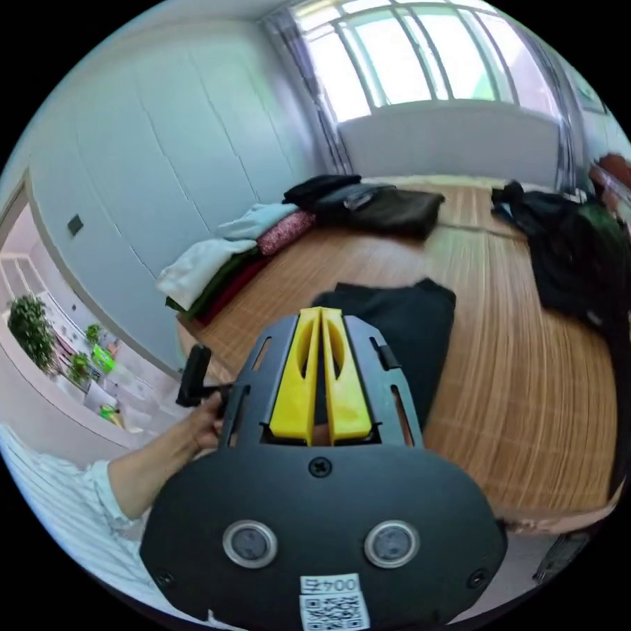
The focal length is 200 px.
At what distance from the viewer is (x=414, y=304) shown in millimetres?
349

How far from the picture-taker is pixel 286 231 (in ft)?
2.72

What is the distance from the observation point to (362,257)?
1.952 feet

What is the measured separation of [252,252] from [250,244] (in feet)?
0.12

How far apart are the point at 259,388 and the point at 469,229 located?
0.78 m

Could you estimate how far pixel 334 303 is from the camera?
1.414 feet

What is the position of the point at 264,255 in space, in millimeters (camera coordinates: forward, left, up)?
(793, 217, 255)

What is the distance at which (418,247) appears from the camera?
21.15 inches

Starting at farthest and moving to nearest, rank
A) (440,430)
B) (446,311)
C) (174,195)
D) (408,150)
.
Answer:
(408,150)
(174,195)
(446,311)
(440,430)

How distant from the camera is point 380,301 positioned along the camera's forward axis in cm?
38.4

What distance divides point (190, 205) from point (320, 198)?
1.07 m

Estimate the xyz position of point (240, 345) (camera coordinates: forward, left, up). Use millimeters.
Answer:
(517, 206, -80)

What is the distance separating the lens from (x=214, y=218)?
1.36m

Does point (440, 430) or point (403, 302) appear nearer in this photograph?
point (440, 430)

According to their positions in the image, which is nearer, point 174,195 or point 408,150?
point 174,195

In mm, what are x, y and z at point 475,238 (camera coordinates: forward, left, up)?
(476, -510, 250)

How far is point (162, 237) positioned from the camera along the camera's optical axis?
42.93 inches

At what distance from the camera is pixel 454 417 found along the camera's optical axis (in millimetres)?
224

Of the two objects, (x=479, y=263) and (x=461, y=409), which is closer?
(x=461, y=409)

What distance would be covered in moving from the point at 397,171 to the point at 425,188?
109.1 cm

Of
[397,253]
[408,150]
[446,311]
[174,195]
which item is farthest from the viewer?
[408,150]

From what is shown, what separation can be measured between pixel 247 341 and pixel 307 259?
0.38 metres

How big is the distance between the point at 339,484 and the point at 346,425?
22 mm
